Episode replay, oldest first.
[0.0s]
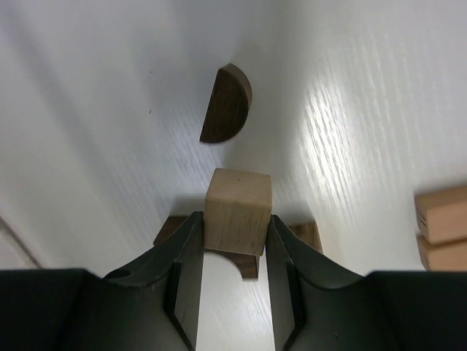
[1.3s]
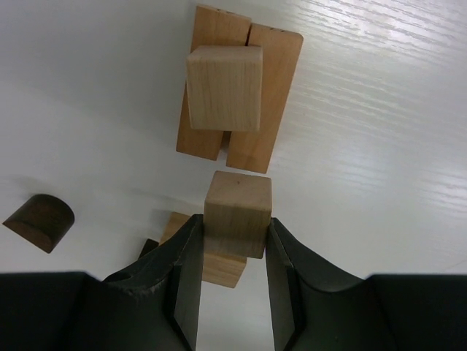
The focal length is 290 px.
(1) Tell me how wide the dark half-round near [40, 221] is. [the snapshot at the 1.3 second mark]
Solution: around 1.3 in
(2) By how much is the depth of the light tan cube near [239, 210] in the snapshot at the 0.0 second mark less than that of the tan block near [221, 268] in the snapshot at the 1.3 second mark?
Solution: 2.5 in
